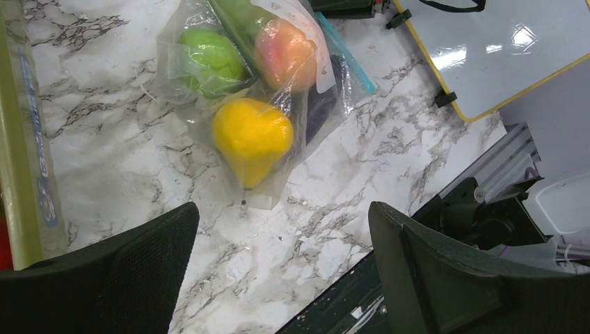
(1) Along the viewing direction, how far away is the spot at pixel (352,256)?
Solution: 40.8 cm
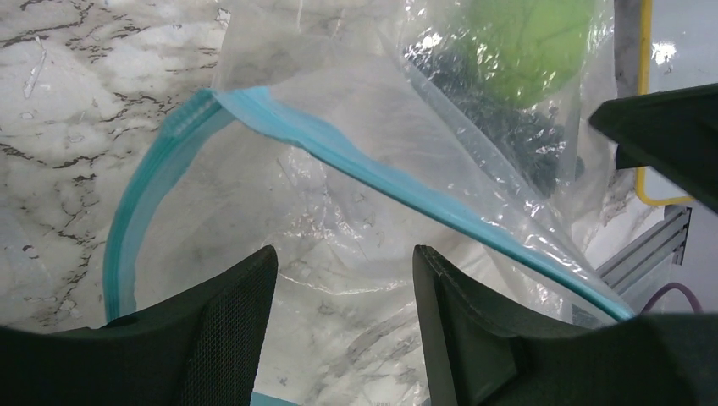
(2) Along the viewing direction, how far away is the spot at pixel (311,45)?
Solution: 17.1 cm
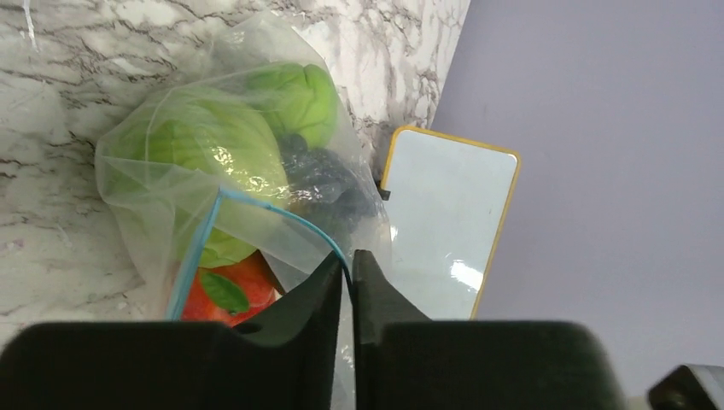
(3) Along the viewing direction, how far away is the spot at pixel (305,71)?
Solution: 24.5 cm
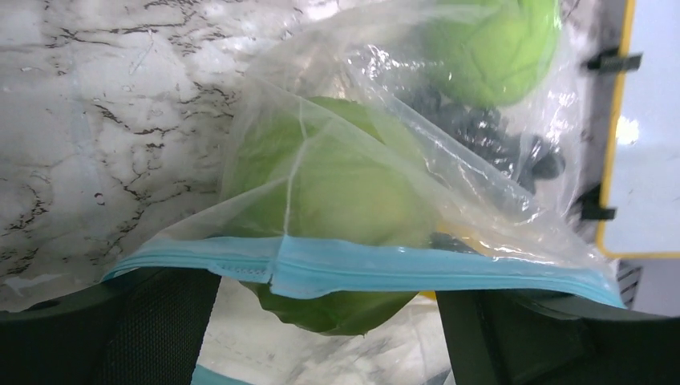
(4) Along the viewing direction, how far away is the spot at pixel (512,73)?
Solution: 19.9 cm
